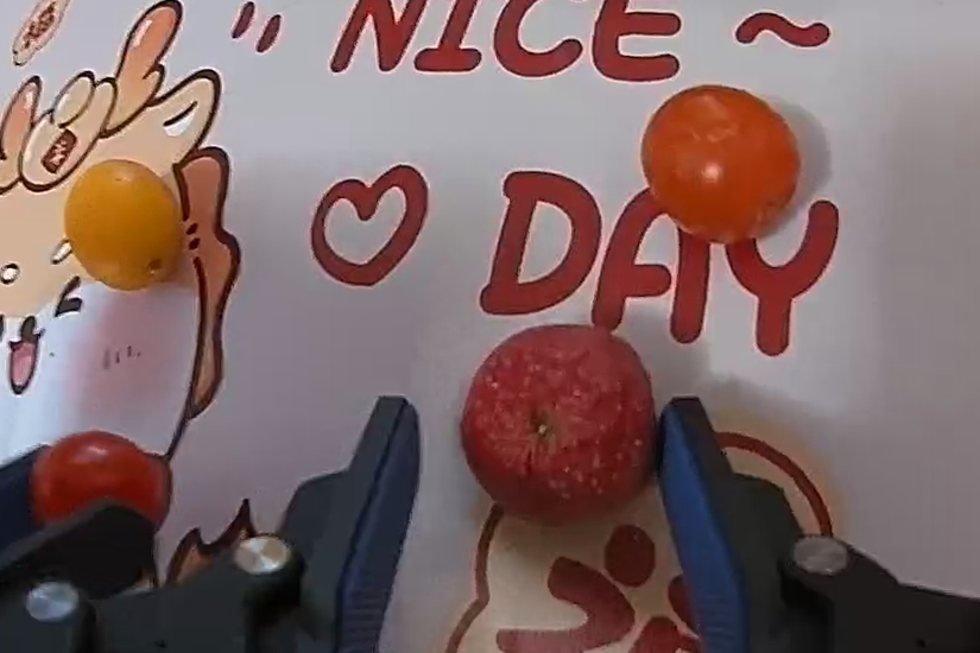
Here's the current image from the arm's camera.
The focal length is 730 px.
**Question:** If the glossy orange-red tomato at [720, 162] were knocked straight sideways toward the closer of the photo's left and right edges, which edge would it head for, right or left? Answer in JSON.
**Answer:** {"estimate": "right"}

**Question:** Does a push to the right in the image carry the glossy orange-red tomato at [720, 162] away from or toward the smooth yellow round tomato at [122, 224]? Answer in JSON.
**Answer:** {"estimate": "away from"}

